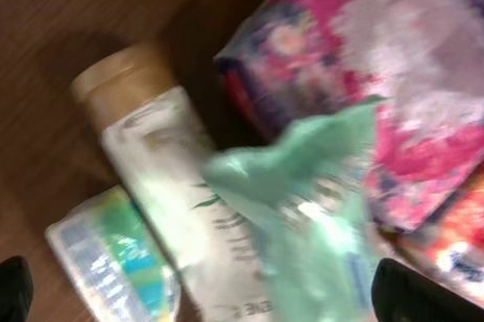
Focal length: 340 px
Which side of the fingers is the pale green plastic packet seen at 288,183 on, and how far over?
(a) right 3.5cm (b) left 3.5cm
(a) right 3.5cm
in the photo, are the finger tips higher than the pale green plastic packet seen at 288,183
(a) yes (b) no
(b) no
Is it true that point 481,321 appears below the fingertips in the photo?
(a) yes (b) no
(a) yes
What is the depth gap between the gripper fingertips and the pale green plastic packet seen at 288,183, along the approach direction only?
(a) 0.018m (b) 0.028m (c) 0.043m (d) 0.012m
(c) 0.043m
